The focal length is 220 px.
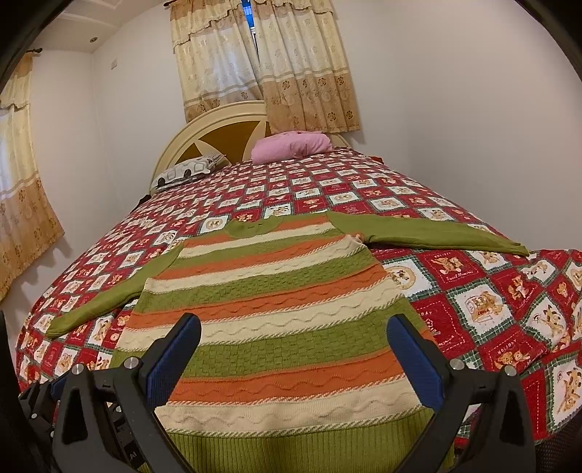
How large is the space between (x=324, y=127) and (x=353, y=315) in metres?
1.810

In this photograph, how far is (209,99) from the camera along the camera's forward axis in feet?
5.023

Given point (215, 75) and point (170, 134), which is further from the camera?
point (170, 134)

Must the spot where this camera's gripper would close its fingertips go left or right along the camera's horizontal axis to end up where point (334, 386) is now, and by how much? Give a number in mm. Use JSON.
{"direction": "right", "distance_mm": 38}

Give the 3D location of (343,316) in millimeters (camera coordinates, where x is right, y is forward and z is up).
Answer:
(60, 251, -77)

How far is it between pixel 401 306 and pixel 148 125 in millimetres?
2377

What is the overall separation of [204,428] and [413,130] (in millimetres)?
2247

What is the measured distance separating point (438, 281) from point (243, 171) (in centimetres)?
129.1

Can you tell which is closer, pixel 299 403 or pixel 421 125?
pixel 299 403

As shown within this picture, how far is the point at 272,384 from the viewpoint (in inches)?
7.54

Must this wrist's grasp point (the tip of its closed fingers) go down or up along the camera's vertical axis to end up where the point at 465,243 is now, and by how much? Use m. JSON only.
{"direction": "up", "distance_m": 0.050}

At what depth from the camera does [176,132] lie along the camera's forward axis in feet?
5.402

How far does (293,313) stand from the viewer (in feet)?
0.884

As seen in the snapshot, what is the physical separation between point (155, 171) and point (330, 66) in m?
1.877

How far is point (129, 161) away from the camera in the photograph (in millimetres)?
1690

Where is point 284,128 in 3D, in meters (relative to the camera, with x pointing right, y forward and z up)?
(-0.074, 1.679, 1.028)

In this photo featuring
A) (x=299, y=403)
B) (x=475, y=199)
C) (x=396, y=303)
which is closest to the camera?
(x=299, y=403)

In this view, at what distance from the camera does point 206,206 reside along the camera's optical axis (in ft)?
2.696

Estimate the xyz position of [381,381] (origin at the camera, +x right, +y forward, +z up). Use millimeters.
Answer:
(83, 171, -122)

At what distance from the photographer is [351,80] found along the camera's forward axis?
59.45 inches

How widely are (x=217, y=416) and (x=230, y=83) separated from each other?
2137 mm

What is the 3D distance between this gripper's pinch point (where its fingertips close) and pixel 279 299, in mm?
170

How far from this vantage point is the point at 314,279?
1.043 feet

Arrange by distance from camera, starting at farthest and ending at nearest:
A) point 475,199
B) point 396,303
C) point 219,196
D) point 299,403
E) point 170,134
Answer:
point 170,134, point 475,199, point 219,196, point 396,303, point 299,403

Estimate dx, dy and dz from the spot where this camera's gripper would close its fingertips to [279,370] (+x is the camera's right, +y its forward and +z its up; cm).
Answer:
(-1.5, 7.5, -8.6)

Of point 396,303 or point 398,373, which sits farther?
point 396,303

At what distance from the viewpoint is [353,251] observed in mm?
352
